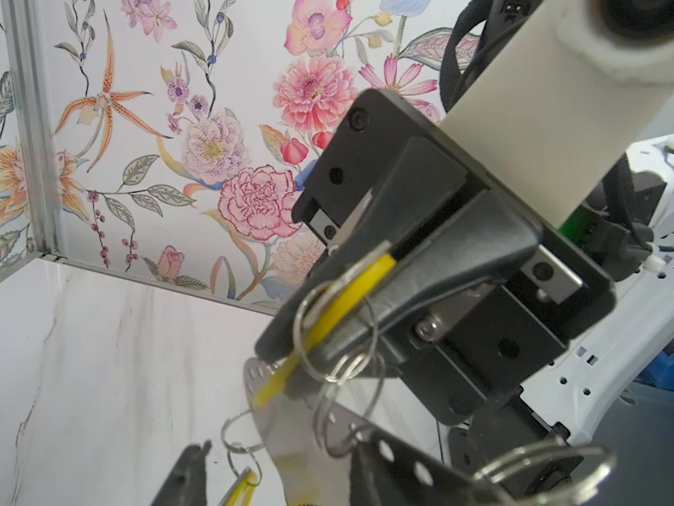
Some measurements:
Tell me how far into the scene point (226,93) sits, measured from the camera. Approx. 64.0 cm.
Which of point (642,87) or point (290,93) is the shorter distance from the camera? Point (642,87).
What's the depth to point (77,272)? Approx. 69.8 cm.
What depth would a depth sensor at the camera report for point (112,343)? Approx. 58.4 cm.
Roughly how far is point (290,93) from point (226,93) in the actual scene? Approx. 10.2 cm.
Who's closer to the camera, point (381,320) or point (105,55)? Point (381,320).
